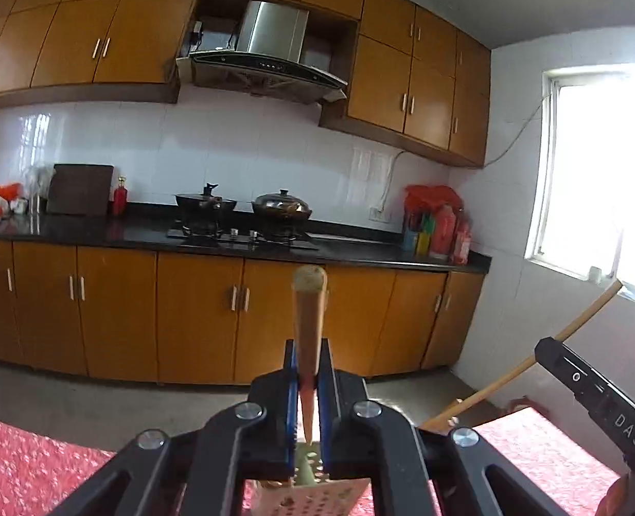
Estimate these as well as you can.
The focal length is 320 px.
<question>how far apart the point at [195, 190] and the point at [162, 306]
Report lengths in feet. Digits only.</question>
<answer>2.5</answer>
<question>Is the point at [456, 188] or is the point at [553, 437] the farther one from the camera?</question>
<answer>point at [456, 188]</answer>
<question>Compare the depth of the point at [162, 306] and the point at [442, 108]. Which is farther?</question>
<answer>point at [442, 108]</answer>
<question>Which is the more faraway one, the point at [456, 358] or the point at [195, 190]?</question>
<answer>point at [456, 358]</answer>
<question>Give me the depth of the point at [415, 118]. Report lengths in feet. Digits only.</question>
<answer>5.6</answer>
<question>Roughly how far is the point at [442, 108] from the point at [415, 118] in the actual scene, in feet? Digits only.</question>
<answer>0.8</answer>
<question>How much distance lies between the point at [456, 188] and the point at [553, 437], point to point, in feet? Digits only.</question>
<answer>6.7</answer>
